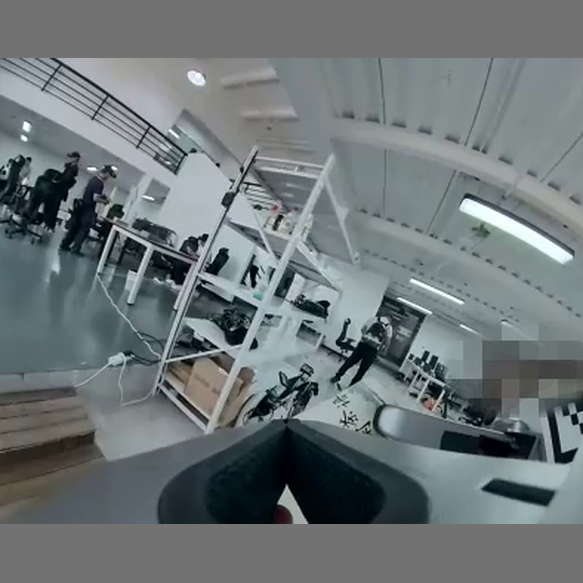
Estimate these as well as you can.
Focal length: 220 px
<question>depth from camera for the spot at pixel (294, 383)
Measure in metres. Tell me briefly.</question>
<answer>Its depth is about 1.96 metres.</answer>
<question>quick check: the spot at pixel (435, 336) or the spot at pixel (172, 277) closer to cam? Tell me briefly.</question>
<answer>The spot at pixel (172, 277) is the nearer one.</answer>
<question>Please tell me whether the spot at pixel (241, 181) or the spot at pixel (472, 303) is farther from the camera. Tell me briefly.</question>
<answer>That's the spot at pixel (472, 303).</answer>
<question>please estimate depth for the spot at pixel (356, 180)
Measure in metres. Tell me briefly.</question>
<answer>2.90 metres or so.</answer>
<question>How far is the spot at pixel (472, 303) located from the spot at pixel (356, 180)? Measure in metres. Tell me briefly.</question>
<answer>It's about 4.21 metres.</answer>
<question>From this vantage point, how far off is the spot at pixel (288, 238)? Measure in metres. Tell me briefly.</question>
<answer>About 1.30 metres.</answer>
